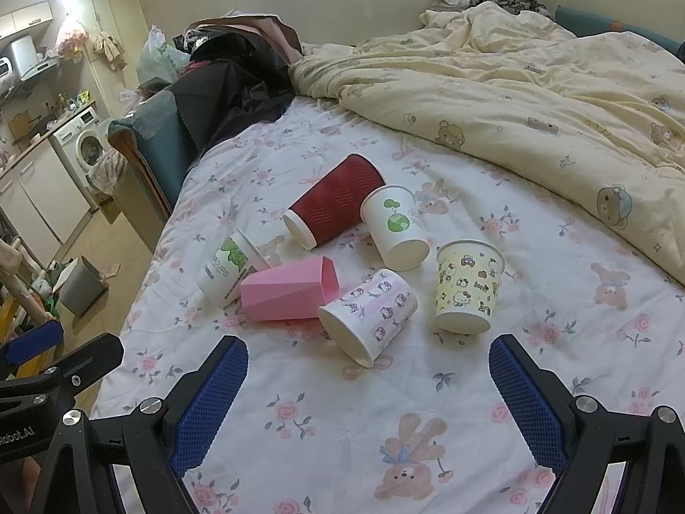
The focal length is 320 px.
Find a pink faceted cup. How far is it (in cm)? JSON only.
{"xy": [289, 291], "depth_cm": 31.0}
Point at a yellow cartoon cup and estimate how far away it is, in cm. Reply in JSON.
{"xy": [468, 287], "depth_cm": 26.8}
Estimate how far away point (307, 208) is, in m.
0.394
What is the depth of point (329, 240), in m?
0.423
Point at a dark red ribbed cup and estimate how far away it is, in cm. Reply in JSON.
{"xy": [333, 200], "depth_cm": 40.0}
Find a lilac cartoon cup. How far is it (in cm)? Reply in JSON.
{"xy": [368, 316], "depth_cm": 26.0}
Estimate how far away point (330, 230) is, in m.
0.404
